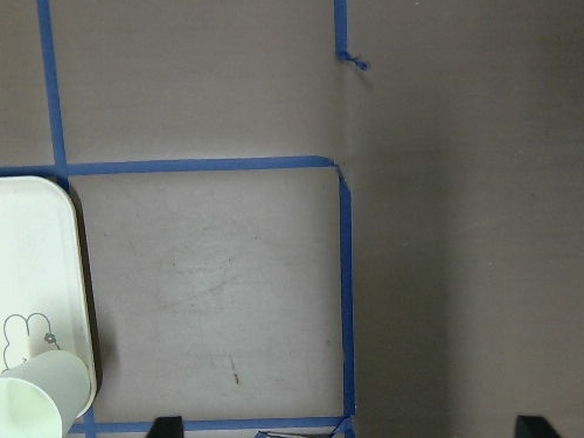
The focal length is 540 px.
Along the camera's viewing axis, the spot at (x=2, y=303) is 49 cm out.
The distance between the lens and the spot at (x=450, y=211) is 46 cm.
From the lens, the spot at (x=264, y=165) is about 46 cm away.
